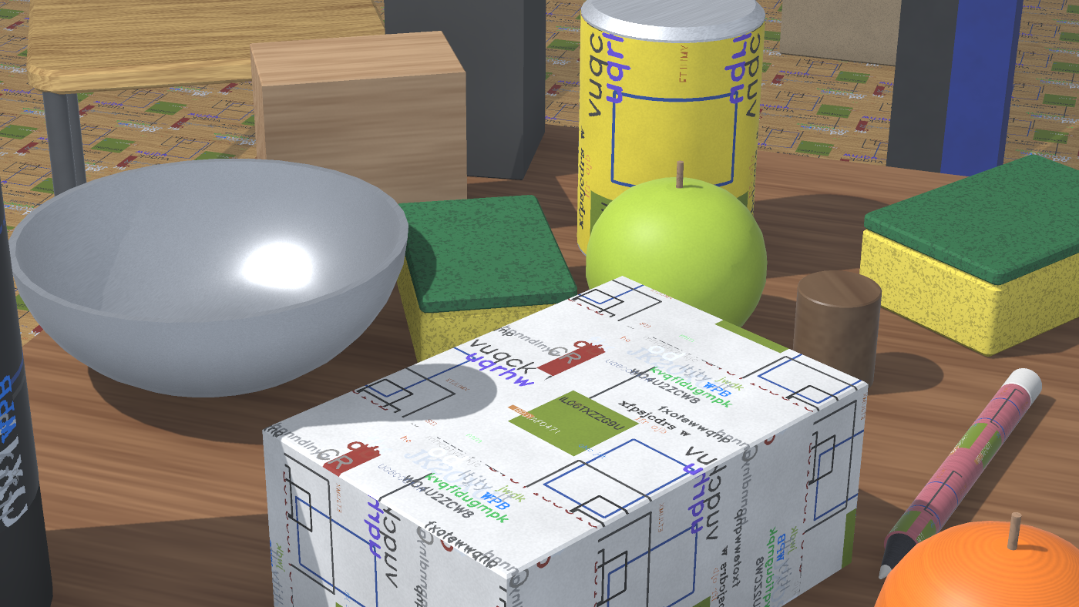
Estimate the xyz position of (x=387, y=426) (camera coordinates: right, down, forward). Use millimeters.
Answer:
(-44, 35, 548)

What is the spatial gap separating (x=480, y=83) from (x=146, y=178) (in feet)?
0.572

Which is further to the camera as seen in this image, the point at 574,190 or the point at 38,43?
the point at 38,43

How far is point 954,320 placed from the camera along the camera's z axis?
0.735 metres

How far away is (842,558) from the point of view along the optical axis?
1.963 feet

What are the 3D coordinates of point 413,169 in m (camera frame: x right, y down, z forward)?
(-0.053, -0.056, 0.803)

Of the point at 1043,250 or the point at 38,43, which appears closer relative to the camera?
the point at 1043,250

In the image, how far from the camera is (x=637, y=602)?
0.526 metres

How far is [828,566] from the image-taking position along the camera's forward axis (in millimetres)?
594

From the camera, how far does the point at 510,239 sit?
2.420 feet

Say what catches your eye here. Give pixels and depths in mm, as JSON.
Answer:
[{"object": "marker", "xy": [962, 467], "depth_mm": 634}, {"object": "can", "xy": [667, 97], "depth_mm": 745}]

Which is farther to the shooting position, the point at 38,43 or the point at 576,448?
the point at 38,43

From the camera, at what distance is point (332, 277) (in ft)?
2.463

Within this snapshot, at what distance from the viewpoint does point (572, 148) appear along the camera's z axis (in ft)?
3.013

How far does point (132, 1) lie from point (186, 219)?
1.789 metres

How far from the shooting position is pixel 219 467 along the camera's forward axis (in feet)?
2.144

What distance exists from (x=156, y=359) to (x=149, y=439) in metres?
0.035

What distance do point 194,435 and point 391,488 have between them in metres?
0.175
